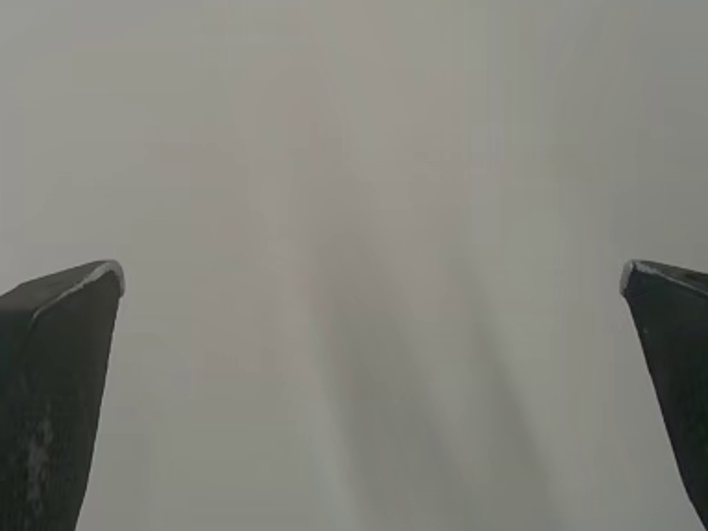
the surface at 481,328 or the surface at 17,491 farther away: The surface at 481,328.
the surface at 671,271 distance to camera: 3.8 inches.
point-to-point distance the surface at 359,274–the surface at 17,491: 4.6 inches.
camera-to-surface at 309,243 distance: 7.2 inches.
the surface at 487,304 camera depth: 6.5 inches.
lens-to-surface at 359,274 distance: 6.9 inches.
lens-to-surface at 450,478 distance: 6.2 inches.
measured distance the surface at 450,478 to the surface at 309,243: 2.5 inches.
